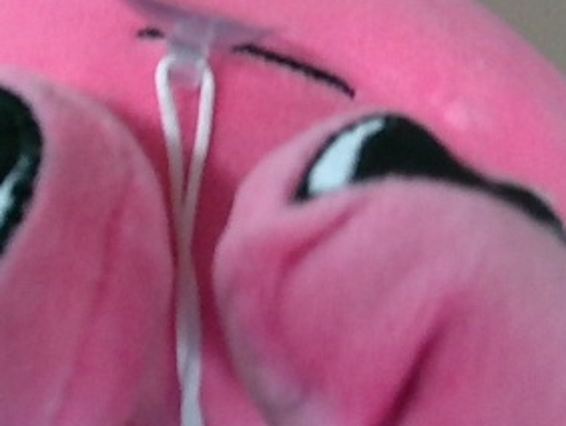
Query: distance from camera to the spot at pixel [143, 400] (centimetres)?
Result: 11.1 centimetres
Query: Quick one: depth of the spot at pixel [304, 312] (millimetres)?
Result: 74 millimetres
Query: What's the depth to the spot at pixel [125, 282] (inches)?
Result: 3.2 inches
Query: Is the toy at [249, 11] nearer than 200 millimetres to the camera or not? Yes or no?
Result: yes
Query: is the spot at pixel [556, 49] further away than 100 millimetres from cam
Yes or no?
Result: yes
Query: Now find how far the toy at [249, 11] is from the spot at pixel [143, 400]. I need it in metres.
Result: 0.060 metres
